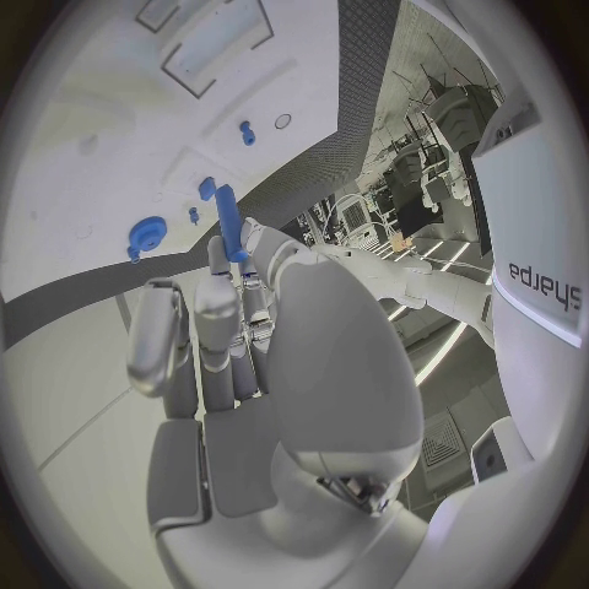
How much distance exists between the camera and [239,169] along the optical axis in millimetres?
211

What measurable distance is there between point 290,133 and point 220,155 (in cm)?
10.0

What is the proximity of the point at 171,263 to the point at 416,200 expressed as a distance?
3.32m

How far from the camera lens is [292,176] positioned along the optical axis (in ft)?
1.06

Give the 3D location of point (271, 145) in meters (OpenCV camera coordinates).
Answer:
(-0.025, -0.168, 0.197)

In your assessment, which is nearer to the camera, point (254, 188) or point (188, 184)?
point (188, 184)

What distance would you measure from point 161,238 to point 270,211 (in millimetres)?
306

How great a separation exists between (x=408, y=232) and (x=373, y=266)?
2.86 m

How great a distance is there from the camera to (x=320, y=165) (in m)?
0.33

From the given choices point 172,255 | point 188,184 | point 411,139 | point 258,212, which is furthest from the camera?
point 411,139

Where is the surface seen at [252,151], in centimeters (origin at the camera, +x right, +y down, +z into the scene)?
(-5.0, -15.4, 18.9)

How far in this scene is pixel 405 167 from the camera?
1.44 m

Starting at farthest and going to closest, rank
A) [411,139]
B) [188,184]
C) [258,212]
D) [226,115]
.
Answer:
1. [411,139]
2. [258,212]
3. [188,184]
4. [226,115]

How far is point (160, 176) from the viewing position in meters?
0.13

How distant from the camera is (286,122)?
166mm

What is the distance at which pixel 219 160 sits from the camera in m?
0.17

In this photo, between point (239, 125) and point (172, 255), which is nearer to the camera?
point (239, 125)

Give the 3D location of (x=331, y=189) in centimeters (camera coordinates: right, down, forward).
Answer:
(15.2, -29.8, 53.4)

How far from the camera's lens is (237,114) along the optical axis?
0.12 m

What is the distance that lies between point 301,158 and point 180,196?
218 millimetres

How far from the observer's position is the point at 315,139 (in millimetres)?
231

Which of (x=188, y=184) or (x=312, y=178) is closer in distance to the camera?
(x=188, y=184)

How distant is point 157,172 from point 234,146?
0.307 feet
